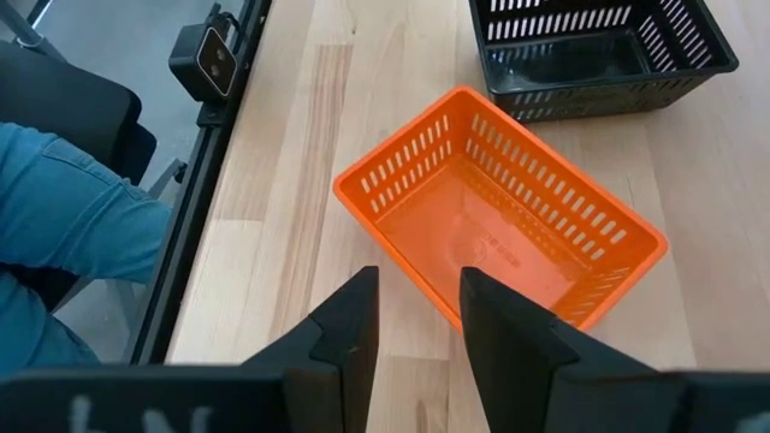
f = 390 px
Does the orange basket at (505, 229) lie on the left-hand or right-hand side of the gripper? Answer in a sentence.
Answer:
Horizontally, the orange basket at (505, 229) is offset from the gripper to the right.
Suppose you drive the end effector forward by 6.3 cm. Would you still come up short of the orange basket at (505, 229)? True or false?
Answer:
True
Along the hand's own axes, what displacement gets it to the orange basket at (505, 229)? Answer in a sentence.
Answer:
Measured from the fingertips in the tool frame, the orange basket at (505, 229) lies 7.5 cm right, 4.7 cm down and 15.6 cm forward.
